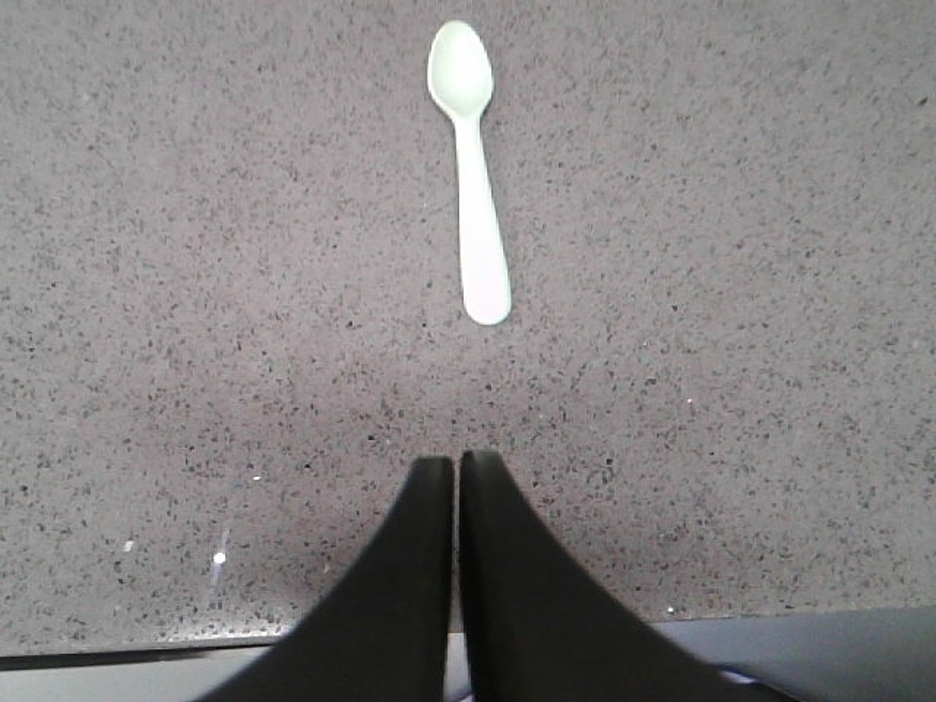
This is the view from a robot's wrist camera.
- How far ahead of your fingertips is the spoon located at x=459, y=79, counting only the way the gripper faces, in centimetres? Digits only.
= 27.3
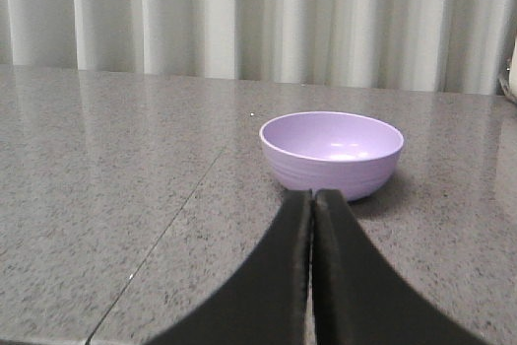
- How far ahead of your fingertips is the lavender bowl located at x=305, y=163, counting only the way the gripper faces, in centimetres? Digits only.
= 24.5
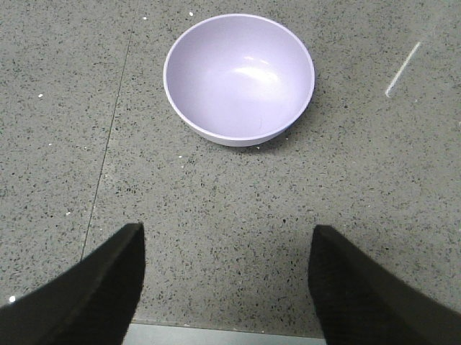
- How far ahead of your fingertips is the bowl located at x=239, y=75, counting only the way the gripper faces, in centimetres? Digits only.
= 26.9
